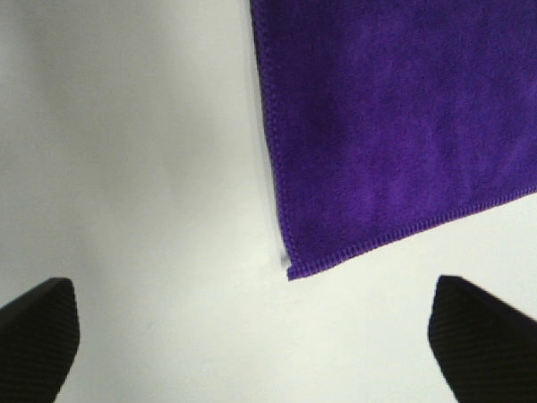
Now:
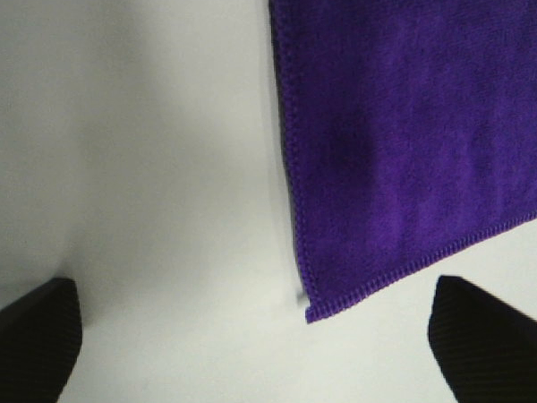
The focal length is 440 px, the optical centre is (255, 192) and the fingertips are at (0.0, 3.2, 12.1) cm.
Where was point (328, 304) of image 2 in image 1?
[307, 265]
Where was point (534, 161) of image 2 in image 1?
[500, 150]
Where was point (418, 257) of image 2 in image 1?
[390, 230]
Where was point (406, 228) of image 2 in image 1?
[378, 204]
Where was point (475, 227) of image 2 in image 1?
[445, 207]
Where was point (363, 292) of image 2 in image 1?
[339, 257]
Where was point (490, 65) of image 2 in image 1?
[450, 63]
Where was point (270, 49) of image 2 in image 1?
[252, 46]
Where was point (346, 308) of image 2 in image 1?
[323, 270]
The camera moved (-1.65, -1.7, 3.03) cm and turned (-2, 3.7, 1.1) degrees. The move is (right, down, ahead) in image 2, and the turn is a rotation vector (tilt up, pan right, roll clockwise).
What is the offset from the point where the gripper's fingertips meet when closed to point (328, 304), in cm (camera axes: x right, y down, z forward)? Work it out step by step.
Same point in image 1: (307, 265)
Lens distortion: small
Corrected for the turn = (307, 265) rotated by (2, -3.7, -1.1) degrees = (279, 248)
Shift in y = 248 − 304 = -56 px
Pixels from centre = 248 − 192 = 56 px
Depth = (focal length × move down − pixels from centre × move ahead) / shift = (440 × (-1.7) − 56 × 3.03) / (-56) = (-748 − 169.68) / (-56) = -917.68 / (-56) = 16.4 cm
Right of the camera = (x − centre x) × depth / focal length = (328 − 255) × 16.4 / 440 = 2.7 cm
Down from the camera = (y − centre y) × depth / focal length = (304 − 192) × 16.4 / 440 = 4.2 cm
Offset = (right, down, depth) − fingertips = (2.7, 4.2, 16.4) − (0.0, 3.2, 12.1) = (2.7, 1.0, 4.3) cm
Between the fingers? no
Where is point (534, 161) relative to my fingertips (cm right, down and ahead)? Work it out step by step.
Same point in image 1: (500, 150)
Lens distortion: small
Corrected for the turn = (500, 150) rotated by (2, -3.7, -1.1) degrees = (464, 132)
Shift in x = 464 − 534 = -70 px
Pixels from centre = 464 − 255 = 209 px
Depth = (focal length × move right − pixels from centre × move ahead) / shift = (440 × (-1.65) − 209 × 3.03) / (-70) = (-726 − 633.27) / (-70) = -1359.27 / (-70) = 19.4 cm
Right of the camera = (x − centre x) × depth / focal length = (534 − 255) × 19.4 / 440 = 12.3 cm
Down from the camera = (y − centre y) × depth / focal length = (161 − 192) × 19.4 / 440 = -1.4 cm
Offset = (right, down, depth) − fingertips = (12.3, -1.4, 19.4) − (0.0, 3.2, 12.1) = (12.3, -4.6, 7.3) cm
Between the fingers? no
